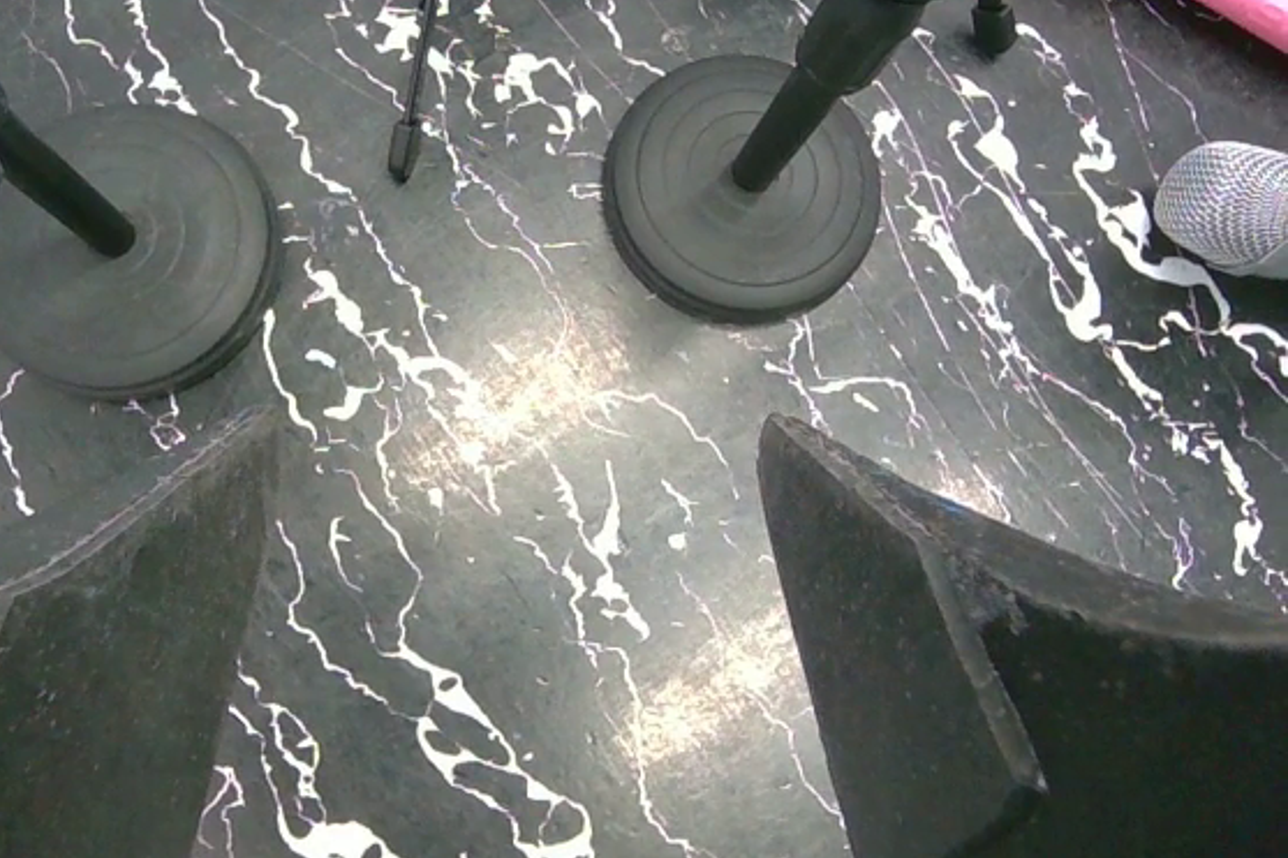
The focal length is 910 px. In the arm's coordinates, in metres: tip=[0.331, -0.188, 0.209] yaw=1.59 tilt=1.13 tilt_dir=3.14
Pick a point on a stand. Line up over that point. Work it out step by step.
Stand: pixel (128, 280)
Going straight down, the gripper lands at: (496, 504)
Gap right in the image ≈ -0.136 m
Gap up in the image ≈ 0.077 m
Image right, in the arm's axes = (cos(yaw), sin(yaw)) = (cos(1.59), sin(1.59)) = (-0.019, 1.000)
Image up, in the arm's axes = (-sin(yaw), cos(yaw)) = (-1.000, -0.019)
Move = gap right × image right + gap up × image up = -0.136 × (-0.019, 1.000) + 0.077 × (-1.000, -0.019) = (-0.074, -0.137) m
Goal = tip + move = (0.331, -0.188) + (-0.074, -0.137) = (0.257, -0.325) m
Length of the move = √((-0.074)² + (-0.137)²) = 0.156 m
Lined up before the move (within 0.02 m)? 0.156 ≥ 0.02, so no
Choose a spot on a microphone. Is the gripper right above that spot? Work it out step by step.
Microphone: pixel (1224, 200)
Going straight down, the gripper lands at: (496, 504)
Gap right in the image ≈ 0.277 m
Gap up in the image ≈ 0.114 m
Image right, in the arm's axes = (cos(yaw), sin(yaw)) = (cos(1.59), sin(1.59)) = (-0.019, 1.000)
Image up, in the arm's axes = (-sin(yaw), cos(yaw)) = (-1.000, -0.019)
Move = gap right × image right + gap up × image up = 0.277 × (-0.019, 1.000) + 0.114 × (-1.000, -0.019) = (-0.119, 0.275) m
Goal = tip + move = (0.331, -0.188) + (-0.119, 0.275) = (0.212, 0.087) m
Length of the move = √((-0.119)² + 0.275²) = 0.300 m
Lined up (within 0.02 m)? 0.300 ≥ 0.02, so no
